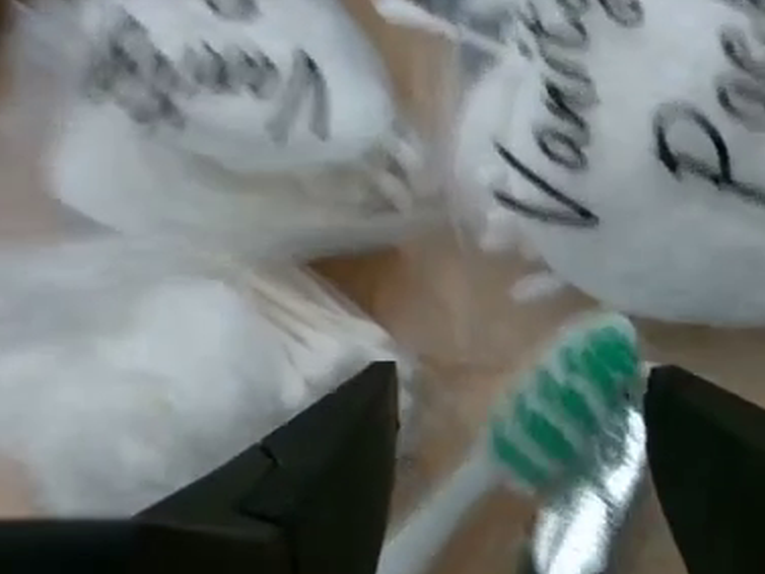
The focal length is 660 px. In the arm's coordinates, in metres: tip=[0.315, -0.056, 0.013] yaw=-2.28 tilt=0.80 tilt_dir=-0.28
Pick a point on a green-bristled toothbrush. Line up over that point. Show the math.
Green-bristled toothbrush: at (569, 404)
Going straight down, the gripper lands at: (531, 392)
Gap right in the picture ≈ 0.006 m
Gap up in the picture ≈ -0.003 m
Picture right, in the arm's axes = (cos(yaw), sin(yaw)) = (cos(-2.28), sin(-2.28)) = (-0.651, -0.759)
Picture up, in the arm's axes = (-sin(yaw), cos(yaw)) = (0.759, -0.651)
Move = gap right × picture right + gap up × picture up = 0.006 × (-0.651, -0.759) + (-0.003) × (0.759, -0.651) = (-0.006, -0.003) m
Goal = tip + move = (0.315, -0.056) + (-0.006, -0.003) = (0.309, -0.059) m
Length of the move = √((-0.006)² + (-0.003)²) = 0.007 m
Lined up before the move (within 0.02 m)? 0.007 < 0.02, so yes
